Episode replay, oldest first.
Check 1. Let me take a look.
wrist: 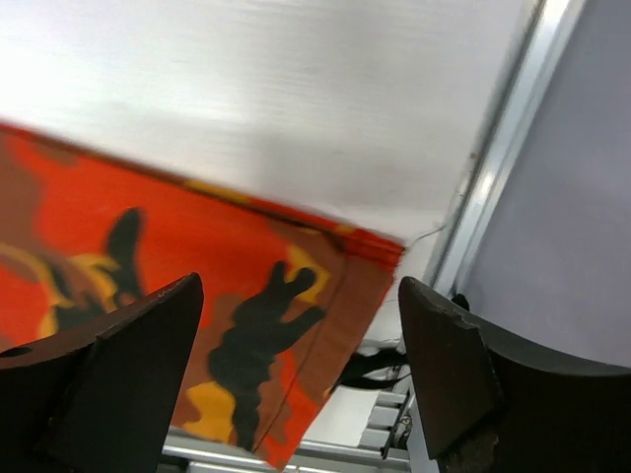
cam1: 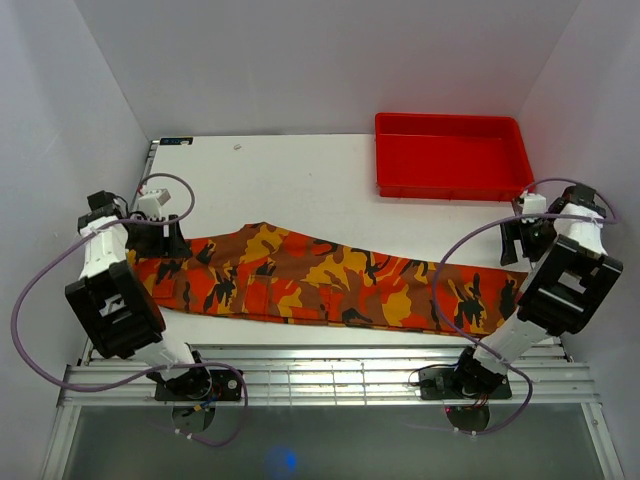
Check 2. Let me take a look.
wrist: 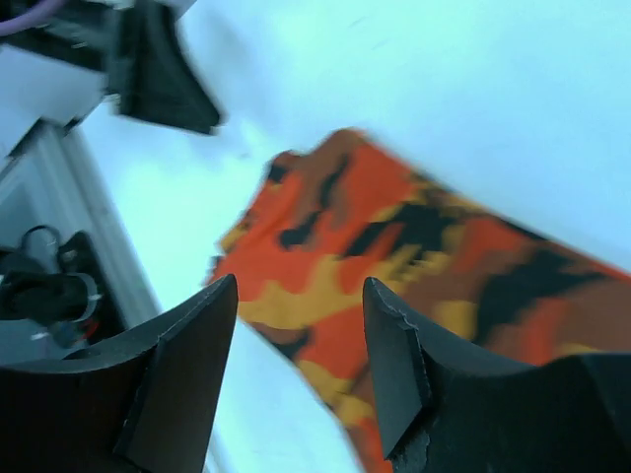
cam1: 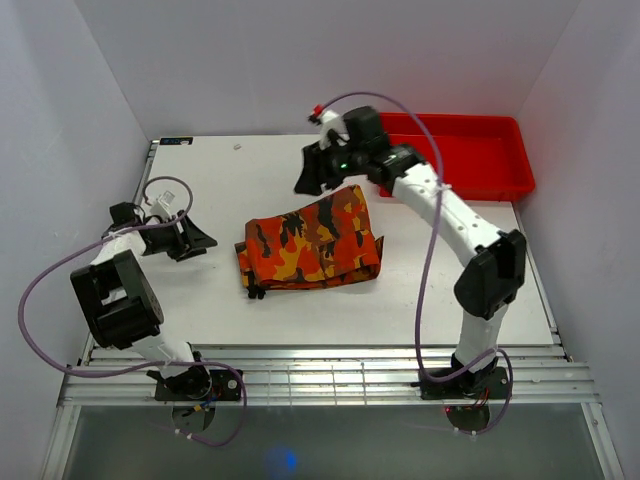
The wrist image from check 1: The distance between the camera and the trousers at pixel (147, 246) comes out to 19.8 cm.
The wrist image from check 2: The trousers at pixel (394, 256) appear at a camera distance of 36.1 cm.
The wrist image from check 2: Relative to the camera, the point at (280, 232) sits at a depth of 40.4 cm.
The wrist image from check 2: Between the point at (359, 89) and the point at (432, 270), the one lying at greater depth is the point at (359, 89).
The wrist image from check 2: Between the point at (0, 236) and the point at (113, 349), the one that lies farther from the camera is the point at (0, 236).
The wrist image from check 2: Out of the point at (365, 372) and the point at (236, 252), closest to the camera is the point at (365, 372).
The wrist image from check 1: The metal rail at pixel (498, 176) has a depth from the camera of 20.1 cm.
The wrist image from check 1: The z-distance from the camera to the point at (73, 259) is 20.6 cm.
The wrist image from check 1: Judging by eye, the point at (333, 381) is 23.5 cm from the camera.
